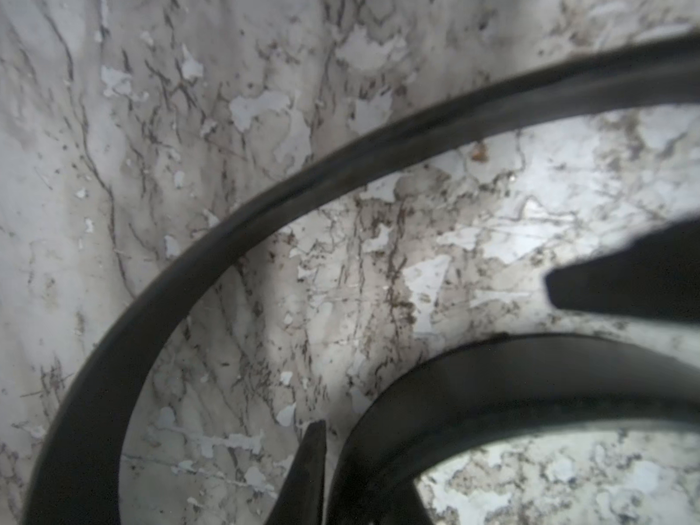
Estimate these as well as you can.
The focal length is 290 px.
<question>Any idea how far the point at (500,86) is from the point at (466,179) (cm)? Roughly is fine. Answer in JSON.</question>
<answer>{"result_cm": 2}</answer>
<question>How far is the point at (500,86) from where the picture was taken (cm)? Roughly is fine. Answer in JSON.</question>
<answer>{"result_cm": 7}</answer>
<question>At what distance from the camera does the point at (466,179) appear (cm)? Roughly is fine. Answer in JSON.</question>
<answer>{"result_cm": 8}</answer>
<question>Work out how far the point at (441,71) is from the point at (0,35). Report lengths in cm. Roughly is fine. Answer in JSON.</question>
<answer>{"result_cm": 14}</answer>
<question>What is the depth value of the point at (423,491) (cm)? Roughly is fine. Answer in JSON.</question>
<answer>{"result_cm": 10}</answer>
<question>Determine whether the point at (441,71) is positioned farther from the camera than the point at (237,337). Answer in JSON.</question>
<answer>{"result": false}</answer>
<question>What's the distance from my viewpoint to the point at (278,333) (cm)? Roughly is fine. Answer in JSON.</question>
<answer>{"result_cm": 10}</answer>
